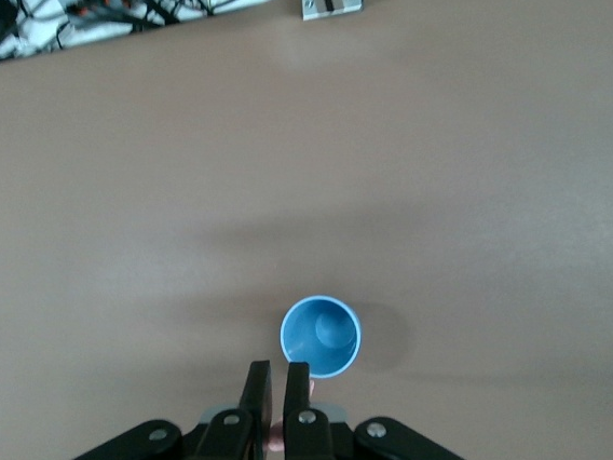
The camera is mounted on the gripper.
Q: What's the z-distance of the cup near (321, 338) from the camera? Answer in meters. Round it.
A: The cup near (321, 338) lies at roughly 0.50 meters from the camera.
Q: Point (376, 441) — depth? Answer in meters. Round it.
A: Relative to the camera, point (376, 441) sits at a depth of 0.10 meters.
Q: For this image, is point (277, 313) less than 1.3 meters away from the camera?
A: yes
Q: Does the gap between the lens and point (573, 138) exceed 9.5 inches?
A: yes
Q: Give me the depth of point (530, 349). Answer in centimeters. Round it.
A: In camera coordinates, point (530, 349) has a depth of 46 centimeters.
